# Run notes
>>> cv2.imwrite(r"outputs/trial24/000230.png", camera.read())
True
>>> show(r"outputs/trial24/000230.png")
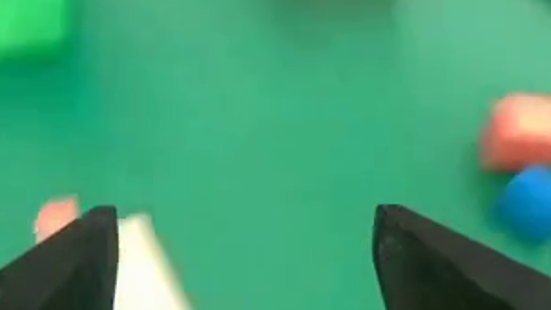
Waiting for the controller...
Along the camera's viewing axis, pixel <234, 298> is twenty-seven centimetres out.
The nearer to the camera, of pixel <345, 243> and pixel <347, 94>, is pixel <345, 243>.
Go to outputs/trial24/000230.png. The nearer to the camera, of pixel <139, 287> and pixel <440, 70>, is pixel <139, 287>.
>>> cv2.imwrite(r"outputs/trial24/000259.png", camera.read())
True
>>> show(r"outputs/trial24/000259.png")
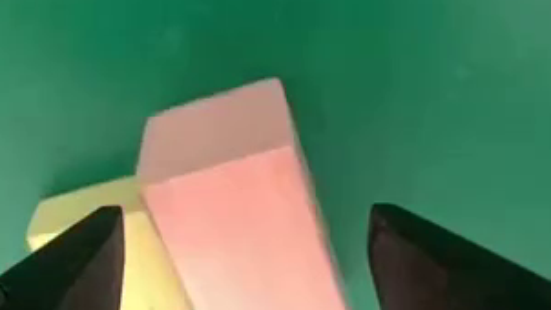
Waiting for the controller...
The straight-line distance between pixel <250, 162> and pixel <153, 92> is four centimetres.
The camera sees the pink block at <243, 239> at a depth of eleven centimetres.
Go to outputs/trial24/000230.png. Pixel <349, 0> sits forty-four centimetres from the camera.
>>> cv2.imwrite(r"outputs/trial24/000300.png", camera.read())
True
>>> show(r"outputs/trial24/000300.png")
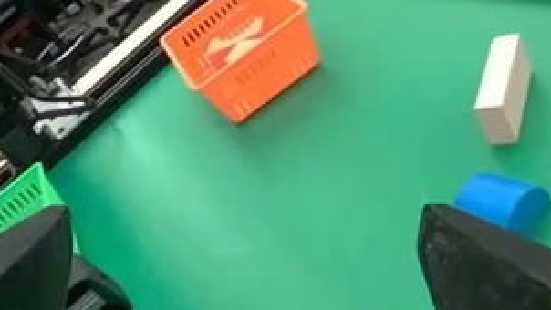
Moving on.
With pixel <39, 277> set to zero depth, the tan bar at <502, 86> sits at twenty-five centimetres.
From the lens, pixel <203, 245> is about forty-one centimetres away.
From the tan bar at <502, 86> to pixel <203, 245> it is twenty-one centimetres.
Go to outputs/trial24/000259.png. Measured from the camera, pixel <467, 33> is twelve centimetres away.
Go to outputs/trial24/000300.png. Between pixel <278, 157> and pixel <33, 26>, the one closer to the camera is pixel <278, 157>.
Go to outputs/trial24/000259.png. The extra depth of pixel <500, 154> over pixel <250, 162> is four centimetres.
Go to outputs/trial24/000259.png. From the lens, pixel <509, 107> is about thirteen centimetres away.
